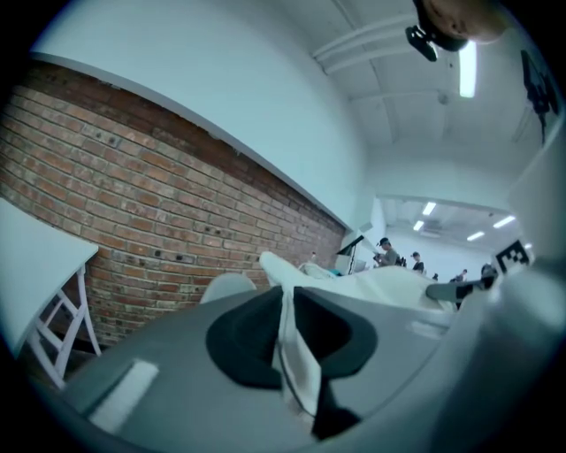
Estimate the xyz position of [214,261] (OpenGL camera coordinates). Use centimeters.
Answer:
(-41.1, -22.6, -71.0)

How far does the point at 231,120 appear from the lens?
0.513m

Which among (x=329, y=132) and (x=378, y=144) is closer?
(x=329, y=132)

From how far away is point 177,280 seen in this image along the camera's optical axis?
0.566 m

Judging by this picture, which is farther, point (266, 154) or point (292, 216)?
point (292, 216)

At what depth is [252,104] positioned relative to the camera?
0.560 metres

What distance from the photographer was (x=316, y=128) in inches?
37.40

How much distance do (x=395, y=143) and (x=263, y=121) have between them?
270.4 centimetres

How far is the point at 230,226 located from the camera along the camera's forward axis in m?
0.753

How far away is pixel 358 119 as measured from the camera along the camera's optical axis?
5.469 feet

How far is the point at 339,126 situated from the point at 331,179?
653mm

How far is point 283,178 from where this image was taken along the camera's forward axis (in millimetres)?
871

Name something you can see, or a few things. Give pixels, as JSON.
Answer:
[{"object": "fabric", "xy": [295, 353]}]

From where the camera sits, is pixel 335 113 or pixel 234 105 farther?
pixel 335 113

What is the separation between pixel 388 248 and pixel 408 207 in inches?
121.43

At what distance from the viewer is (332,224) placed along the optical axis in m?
1.690

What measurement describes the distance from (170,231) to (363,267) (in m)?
2.979

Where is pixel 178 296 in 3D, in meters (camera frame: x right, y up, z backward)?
(-0.593, -0.413, -0.568)
